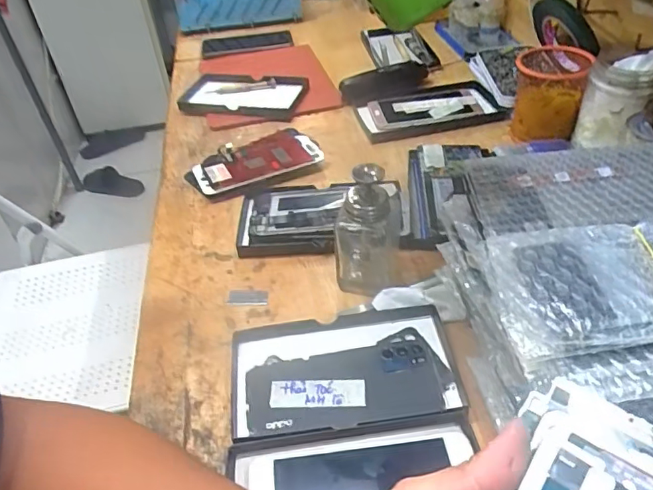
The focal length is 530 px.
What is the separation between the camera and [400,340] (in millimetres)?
455

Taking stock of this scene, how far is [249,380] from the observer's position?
439 millimetres

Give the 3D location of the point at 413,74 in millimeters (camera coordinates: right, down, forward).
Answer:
(133, -262, 819)

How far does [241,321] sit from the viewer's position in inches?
19.15

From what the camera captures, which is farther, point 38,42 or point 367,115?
point 38,42

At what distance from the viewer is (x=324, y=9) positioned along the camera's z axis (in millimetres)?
1083

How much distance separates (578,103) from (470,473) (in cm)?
52.8

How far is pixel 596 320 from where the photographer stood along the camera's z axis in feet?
0.929

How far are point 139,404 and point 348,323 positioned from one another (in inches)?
7.32

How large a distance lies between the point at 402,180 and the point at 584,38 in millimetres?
326

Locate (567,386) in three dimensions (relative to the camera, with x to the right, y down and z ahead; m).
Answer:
(0.115, 0.068, 0.254)

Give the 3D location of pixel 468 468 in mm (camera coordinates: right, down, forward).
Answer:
(63, 98, 234)

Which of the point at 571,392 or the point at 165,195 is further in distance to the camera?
the point at 165,195

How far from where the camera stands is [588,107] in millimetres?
591

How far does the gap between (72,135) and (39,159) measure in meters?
0.173

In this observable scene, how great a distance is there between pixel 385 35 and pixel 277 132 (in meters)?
0.356

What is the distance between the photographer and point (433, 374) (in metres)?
0.431

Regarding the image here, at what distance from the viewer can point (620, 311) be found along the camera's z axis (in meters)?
0.287

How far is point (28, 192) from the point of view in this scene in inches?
67.45

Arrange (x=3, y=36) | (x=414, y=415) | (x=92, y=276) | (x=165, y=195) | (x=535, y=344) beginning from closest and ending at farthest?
1. (x=535, y=344)
2. (x=414, y=415)
3. (x=165, y=195)
4. (x=92, y=276)
5. (x=3, y=36)

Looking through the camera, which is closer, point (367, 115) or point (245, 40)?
point (367, 115)

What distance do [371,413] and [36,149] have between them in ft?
5.553

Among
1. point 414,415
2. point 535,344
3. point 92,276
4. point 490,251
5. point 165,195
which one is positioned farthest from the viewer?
point 92,276
